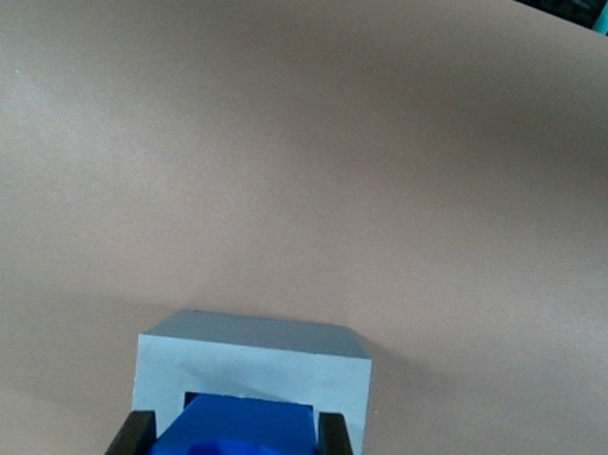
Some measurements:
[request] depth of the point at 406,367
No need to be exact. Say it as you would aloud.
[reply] twenty-nine centimetres
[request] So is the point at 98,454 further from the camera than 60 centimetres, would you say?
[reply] nope
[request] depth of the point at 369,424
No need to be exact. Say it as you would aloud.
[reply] twenty-eight centimetres
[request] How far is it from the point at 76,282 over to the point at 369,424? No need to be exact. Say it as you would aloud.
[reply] seventeen centimetres
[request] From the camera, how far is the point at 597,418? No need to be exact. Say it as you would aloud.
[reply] twenty-nine centimetres
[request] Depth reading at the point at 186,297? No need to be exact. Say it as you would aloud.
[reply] twenty-eight centimetres
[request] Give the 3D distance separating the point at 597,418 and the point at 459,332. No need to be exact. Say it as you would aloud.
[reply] nine centimetres
